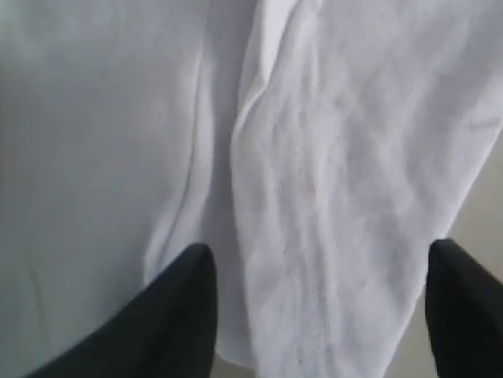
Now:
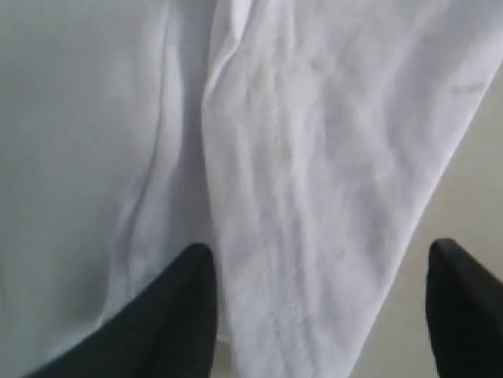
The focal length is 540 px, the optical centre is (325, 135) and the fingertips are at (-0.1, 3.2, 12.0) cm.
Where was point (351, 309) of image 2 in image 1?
[373, 339]
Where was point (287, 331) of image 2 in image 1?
[309, 359]
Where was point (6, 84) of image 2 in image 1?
[51, 121]
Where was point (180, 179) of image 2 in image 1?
[211, 209]
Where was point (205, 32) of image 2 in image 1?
[236, 74]
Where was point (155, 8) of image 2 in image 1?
[190, 52]
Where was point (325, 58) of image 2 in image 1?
[347, 96]
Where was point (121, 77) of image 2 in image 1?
[157, 115]
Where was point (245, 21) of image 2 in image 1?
[273, 63]
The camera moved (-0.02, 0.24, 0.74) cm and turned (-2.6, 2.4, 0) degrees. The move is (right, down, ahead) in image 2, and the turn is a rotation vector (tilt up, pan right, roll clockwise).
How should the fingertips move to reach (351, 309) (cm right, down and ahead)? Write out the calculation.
In image 1: (373, 339)
Lens distortion: small
Corrected for the turn = (373, 339) rotated by (2.6, -2.4, 0) degrees = (350, 311)
Parallax in y = 311 - 309 = 2 px, too small to triangulate
Estimated depth ≈ 14.9 cm
Right of the camera = (x - centre x) * depth / focal length = (351 - 325) * 14.9 / 540 = 0.7 cm
Down from the camera = (y - centre y) * depth / focal length = (309 - 135) * 14.9 / 540 = 4.8 cm
Offset = (right, down, depth) - fingertips = (0.7, 4.8, 14.9) - (-0.1, 3.2, 12.0) = (0.8, 1.6, 2.9) cm
Is that point where the fingertips would close? no
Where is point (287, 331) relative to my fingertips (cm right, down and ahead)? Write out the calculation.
In image 1: (309, 359)
Lens distortion: small
Corrected for the turn = (309, 359) rotated by (2.6, -2.4, 0) degrees = (287, 331)
Parallax in x = 287 - 287 = 0 px, too small to triangulate
Estimated depth ≈ 14.6 cm
Right of the camera = (x - centre x) * depth / focal length = (287 - 325) * 14.6 / 540 = -1.0 cm
Down from the camera = (y - centre y) * depth / focal length = (331 - 135) * 14.6 / 540 = 5.3 cm
Offset = (right, down, depth) - fingertips = (-1.0, 5.3, 14.6) - (-0.1, 3.2, 12.0) = (-0.9, 2.1, 2.6) cm
Is that point where the fingertips would close? no
